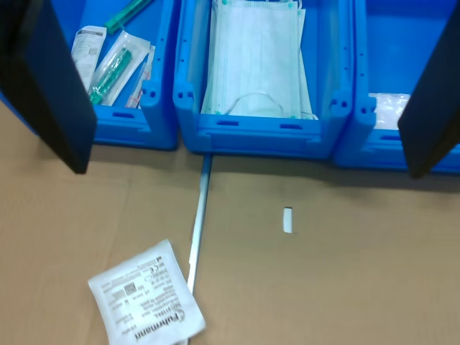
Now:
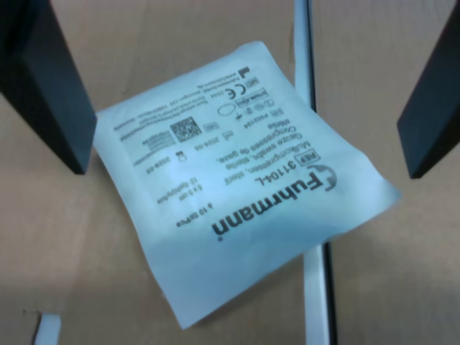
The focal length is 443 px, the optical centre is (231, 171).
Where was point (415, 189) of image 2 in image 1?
[231, 311]
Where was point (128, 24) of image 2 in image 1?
[114, 214]
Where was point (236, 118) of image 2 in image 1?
[151, 283]
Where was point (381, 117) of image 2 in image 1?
[225, 273]
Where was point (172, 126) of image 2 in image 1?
[124, 287]
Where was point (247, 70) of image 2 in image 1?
[160, 257]
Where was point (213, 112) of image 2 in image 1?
[143, 280]
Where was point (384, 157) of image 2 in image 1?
[222, 294]
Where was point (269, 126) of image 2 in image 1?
[163, 289]
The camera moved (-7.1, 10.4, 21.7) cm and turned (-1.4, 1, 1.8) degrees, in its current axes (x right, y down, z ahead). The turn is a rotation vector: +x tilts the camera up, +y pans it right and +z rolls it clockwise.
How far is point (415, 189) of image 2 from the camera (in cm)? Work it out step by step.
Same point in image 1: (231, 311)
Lens distortion: small
Corrected for the turn = (231, 311) rotated by (1.4, -1, -1.8) degrees = (227, 299)
Parallax in x = 227 - 415 = -188 px
Pixels from centre = 227 - 231 = -4 px
Depth = (focal length × move right - pixels from centre × move ahead) / parallax = (443 × (-7.1) - (-4) × 21.7) / (-188) = (-3145.3 - (-86.8)) / (-188) = -3058.5 / (-188) = 16.3 cm
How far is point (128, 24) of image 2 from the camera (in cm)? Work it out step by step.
Same point in image 1: (114, 214)
Lens distortion: small
Corrected for the turn = (114, 214) rotated by (1.4, -1, -1.8) degrees = (107, 207)
Parallax in y = 207 - 24 = 183 px
Pixels from centre = 207 - 171 = 36 px
Depth = (focal length × move down - pixels from centre × move ahead) / parallax = (443 × 10.4 - 36 × 21.7) / 183 = (4607.2 - 781.2) / 183 = 3826 / 183 = 20.9 cm
